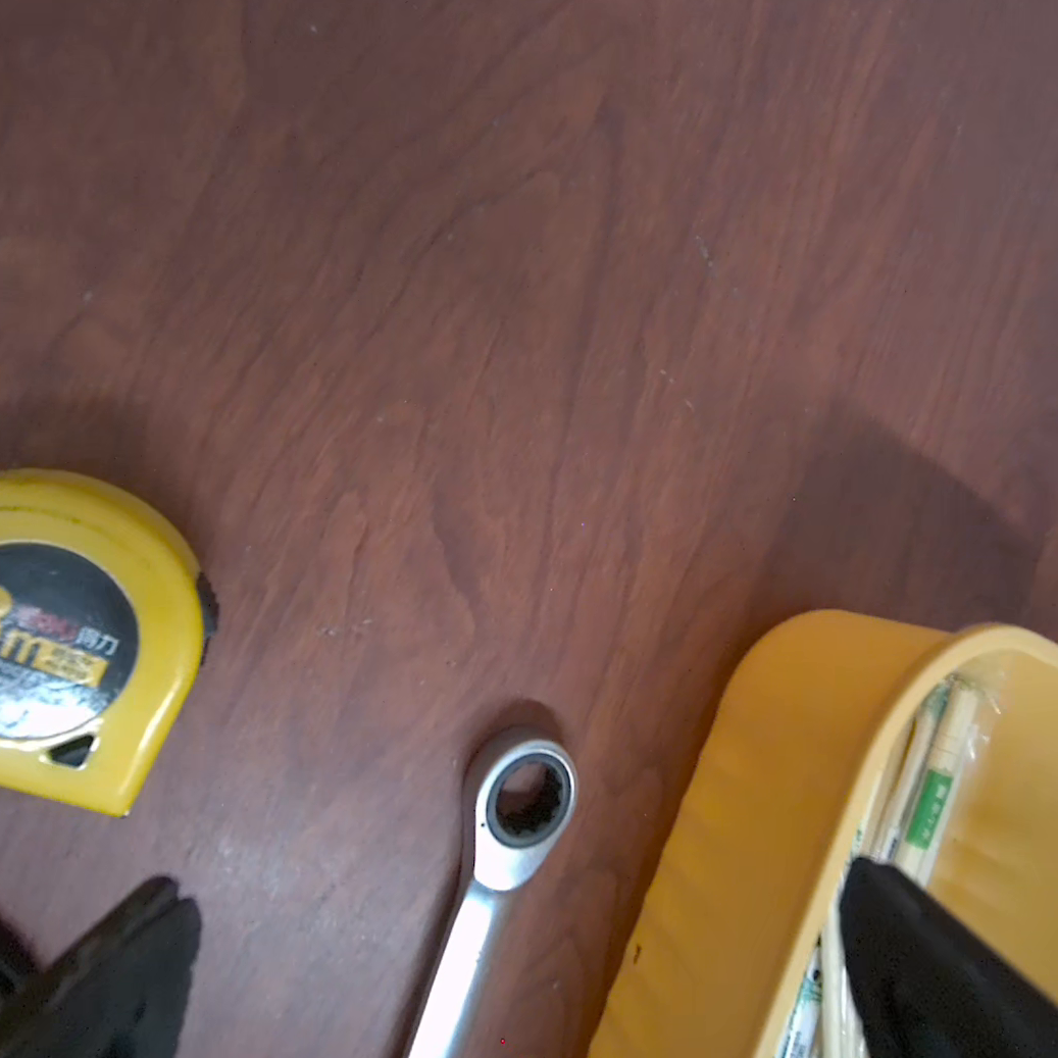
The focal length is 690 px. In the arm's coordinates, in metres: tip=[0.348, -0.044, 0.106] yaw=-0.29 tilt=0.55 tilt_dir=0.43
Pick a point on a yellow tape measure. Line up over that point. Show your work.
Yellow tape measure: at (7, 641)
Spot straight below the gripper: (382, 661)
Offset right in the image ≈ -0.072 m
Offset up in the image ≈ 0.022 m
Image right, in the arm's axes = (cos(yaw), sin(yaw)) = (cos(-0.29), sin(-0.29)) = (0.958, -0.286)
Image up, in the arm's axes = (-sin(yaw), cos(yaw)) = (0.286, 0.958)
Move = offset right * image right + offset up * image up = -0.072 * (0.958, -0.286) + 0.022 * (0.286, 0.958) = (-0.063, 0.042) m
Goal = tip + move = (0.348, -0.044) + (-0.063, 0.042) = (0.285, -0.002) m
Distance to move = sqrt((-0.063)^2 + 0.042^2) = 0.076 m
Lined up to begin with (within 0.02 m)? 0.076 >= 0.02, so no
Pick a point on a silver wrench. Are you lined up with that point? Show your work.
Silver wrench: at (502, 863)
Spot straight below the gripper: (382, 661)
Offset right in the image ≈ 0.029 m
Offset up in the image ≈ -0.055 m
Image right, in the arm's axes = (cos(yaw), sin(yaw)) = (cos(-0.29), sin(-0.29)) = (0.958, -0.286)
Image up, in the arm's axes = (-sin(yaw), cos(yaw)) = (0.286, 0.958)
Move = offset right * image right + offset up * image up = 0.029 * (0.958, -0.286) + (-0.055) * (0.286, 0.958) = (0.012, -0.061) m
Goal = tip + move = (0.348, -0.044) + (0.012, -0.061) = (0.360, -0.105) m
Distance to move = sqrt(0.012^2 + (-0.061)^2) = 0.062 m
Lined up (within 0.02 m)? 0.062 >= 0.02, so no
